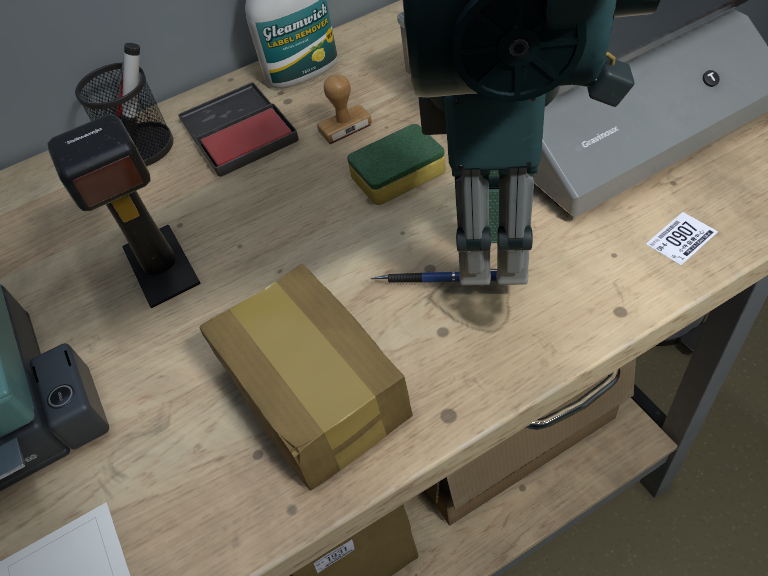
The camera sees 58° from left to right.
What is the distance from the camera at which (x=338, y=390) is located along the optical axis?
54.0cm

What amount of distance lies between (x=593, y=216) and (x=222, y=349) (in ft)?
1.304

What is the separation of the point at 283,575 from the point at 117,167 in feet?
1.179

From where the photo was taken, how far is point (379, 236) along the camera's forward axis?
2.397 feet

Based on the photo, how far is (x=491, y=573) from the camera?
1.132m

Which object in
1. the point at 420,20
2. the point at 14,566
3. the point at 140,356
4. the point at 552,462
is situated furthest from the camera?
the point at 552,462

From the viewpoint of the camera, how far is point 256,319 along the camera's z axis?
1.947 feet

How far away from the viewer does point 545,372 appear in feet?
1.982

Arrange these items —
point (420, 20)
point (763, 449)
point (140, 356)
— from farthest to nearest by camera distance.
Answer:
point (763, 449) → point (140, 356) → point (420, 20)

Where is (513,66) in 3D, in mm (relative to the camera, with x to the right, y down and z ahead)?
(59, -101, 313)

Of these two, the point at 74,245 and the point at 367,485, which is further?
the point at 74,245

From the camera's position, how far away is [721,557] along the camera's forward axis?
132.8cm

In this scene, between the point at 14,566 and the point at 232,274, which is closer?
the point at 14,566

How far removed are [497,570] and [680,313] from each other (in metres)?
0.683

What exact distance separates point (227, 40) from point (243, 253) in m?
0.362

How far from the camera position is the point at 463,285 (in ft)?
2.214

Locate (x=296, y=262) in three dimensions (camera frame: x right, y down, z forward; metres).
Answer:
(-0.092, -0.027, 0.722)

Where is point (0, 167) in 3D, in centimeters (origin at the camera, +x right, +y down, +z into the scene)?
(-49.6, -15.6, 88.8)

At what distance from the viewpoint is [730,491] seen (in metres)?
1.403

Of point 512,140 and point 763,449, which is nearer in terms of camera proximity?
point 512,140

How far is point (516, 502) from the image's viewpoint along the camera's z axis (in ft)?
3.921

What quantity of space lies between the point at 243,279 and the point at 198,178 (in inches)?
7.18

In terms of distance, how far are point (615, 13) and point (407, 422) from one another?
370 millimetres
